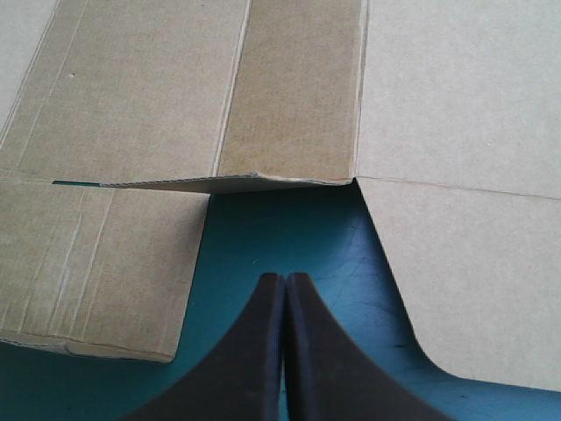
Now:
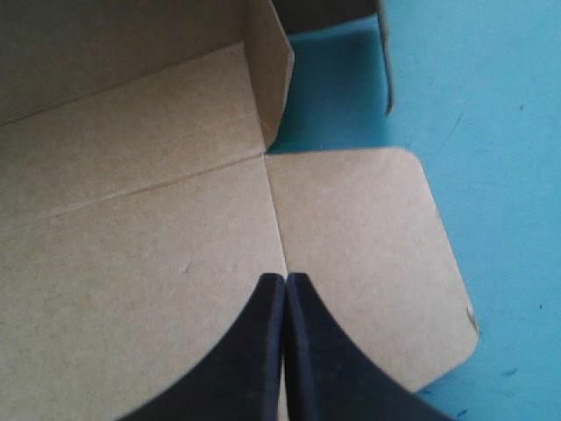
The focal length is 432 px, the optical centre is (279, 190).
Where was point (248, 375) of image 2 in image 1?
on the gripper
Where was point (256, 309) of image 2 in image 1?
on the gripper
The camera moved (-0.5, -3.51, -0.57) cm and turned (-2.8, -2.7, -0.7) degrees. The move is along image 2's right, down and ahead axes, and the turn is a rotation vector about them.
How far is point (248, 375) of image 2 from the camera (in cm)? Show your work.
Match in image 1: it moves with the camera, so can't triangulate
Estimated depth ≈ 7.2 cm
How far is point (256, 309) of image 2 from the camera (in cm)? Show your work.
Match in image 1: it moves with the camera, so can't triangulate
Estimated depth ≈ 9.6 cm
